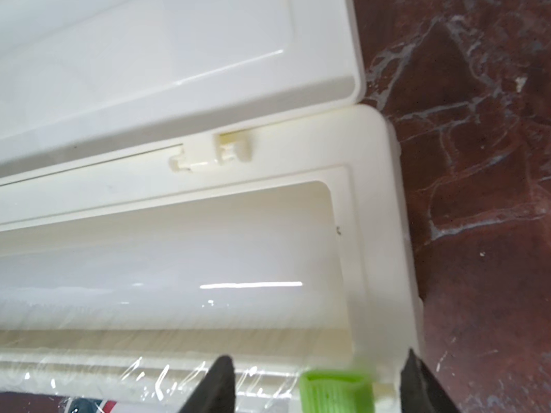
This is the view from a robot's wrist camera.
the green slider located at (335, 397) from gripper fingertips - 1.2 centimetres
